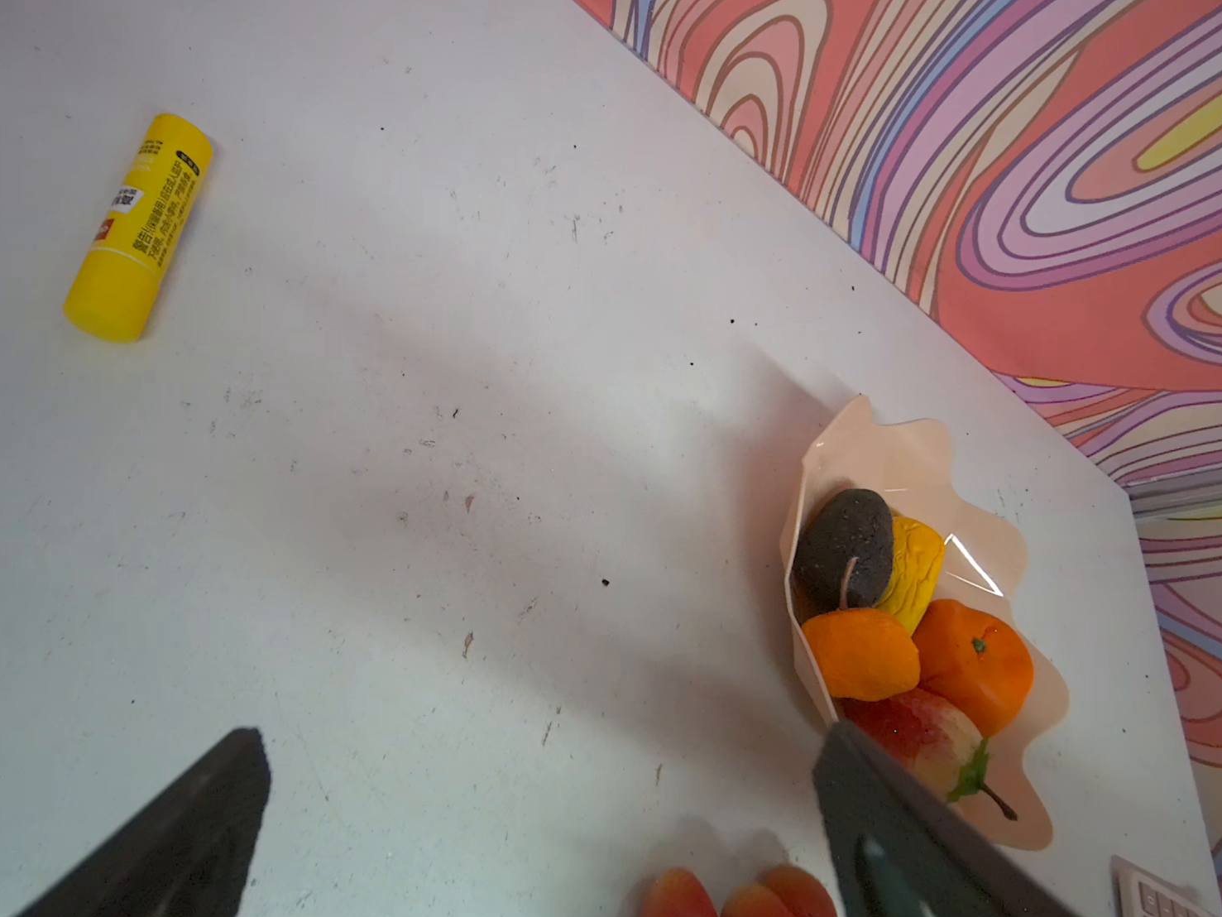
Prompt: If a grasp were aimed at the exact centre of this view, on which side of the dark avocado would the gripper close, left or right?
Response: left

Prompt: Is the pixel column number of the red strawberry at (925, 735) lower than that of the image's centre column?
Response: no

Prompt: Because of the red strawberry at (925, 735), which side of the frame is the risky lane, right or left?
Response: right

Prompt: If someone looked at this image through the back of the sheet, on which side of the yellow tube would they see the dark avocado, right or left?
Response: left

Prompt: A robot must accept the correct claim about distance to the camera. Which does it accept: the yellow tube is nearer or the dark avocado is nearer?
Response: the yellow tube is nearer

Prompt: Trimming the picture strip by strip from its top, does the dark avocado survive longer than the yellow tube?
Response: yes

